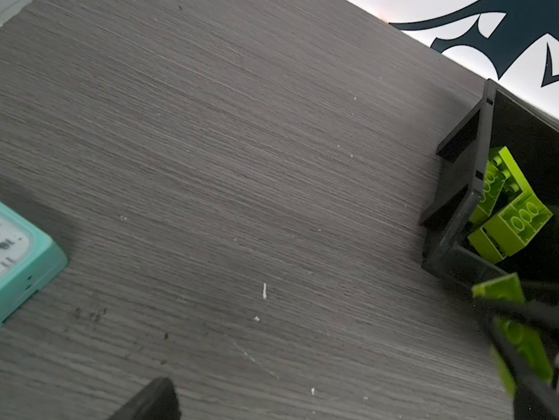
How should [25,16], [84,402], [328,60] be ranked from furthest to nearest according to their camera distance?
1. [328,60]
2. [25,16]
3. [84,402]

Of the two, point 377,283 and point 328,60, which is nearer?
point 377,283

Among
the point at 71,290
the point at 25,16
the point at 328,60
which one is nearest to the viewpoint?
the point at 71,290

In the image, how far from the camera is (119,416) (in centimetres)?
8.3

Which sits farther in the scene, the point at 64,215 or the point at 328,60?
the point at 328,60

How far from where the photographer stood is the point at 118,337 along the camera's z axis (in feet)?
0.722

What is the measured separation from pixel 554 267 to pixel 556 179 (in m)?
0.094

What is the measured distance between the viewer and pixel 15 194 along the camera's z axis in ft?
0.804

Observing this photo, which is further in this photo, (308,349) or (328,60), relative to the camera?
(328,60)

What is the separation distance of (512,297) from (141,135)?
0.283 m

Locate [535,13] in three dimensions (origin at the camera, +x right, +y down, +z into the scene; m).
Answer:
(0.343, -0.247, 0.406)

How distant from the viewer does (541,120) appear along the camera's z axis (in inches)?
11.43

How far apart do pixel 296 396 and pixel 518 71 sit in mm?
523

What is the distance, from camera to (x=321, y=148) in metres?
0.318

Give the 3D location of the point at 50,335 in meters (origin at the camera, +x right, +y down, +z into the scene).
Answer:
(-0.119, 0.062, 0.214)

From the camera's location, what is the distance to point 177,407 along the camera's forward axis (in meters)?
0.107

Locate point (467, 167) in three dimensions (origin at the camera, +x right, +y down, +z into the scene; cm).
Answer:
(15.7, -3.4, 26.6)

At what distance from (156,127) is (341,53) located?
0.223m

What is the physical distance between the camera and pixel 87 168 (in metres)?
0.262

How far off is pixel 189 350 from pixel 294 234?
10.2cm

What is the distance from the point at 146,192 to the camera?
26.3 cm

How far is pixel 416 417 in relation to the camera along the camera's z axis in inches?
9.02
